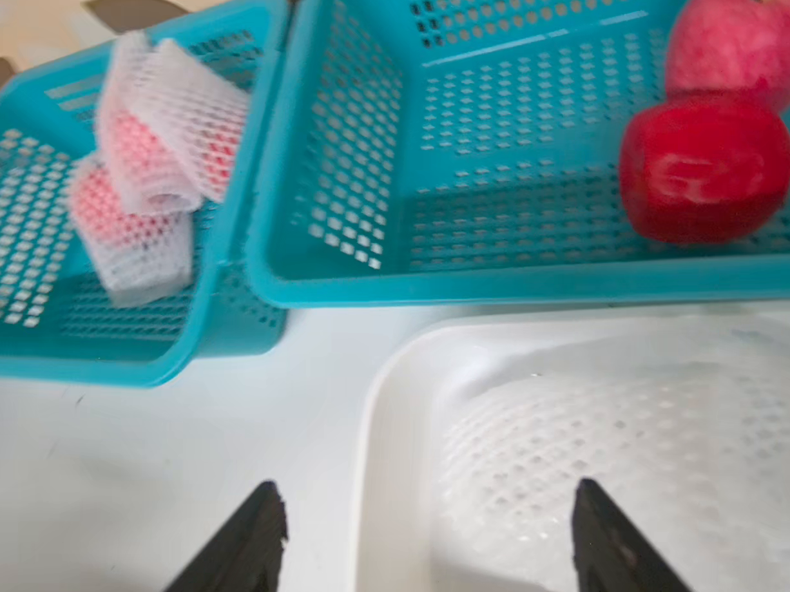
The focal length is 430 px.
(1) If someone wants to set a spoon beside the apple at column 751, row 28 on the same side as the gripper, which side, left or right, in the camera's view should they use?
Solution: left
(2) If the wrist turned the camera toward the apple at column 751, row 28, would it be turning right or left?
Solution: right
